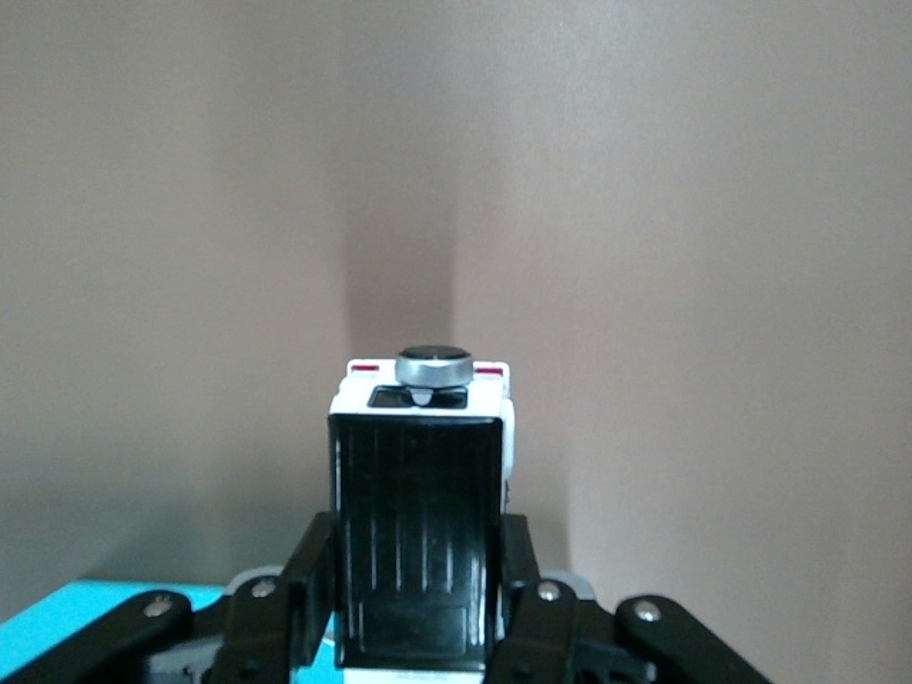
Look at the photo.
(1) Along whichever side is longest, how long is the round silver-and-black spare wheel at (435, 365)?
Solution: 23 mm or so.
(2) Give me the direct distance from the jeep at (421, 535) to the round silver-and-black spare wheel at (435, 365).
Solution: Approximately 48 mm.
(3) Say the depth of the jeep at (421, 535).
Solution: The jeep at (421, 535) sits about 152 mm away.
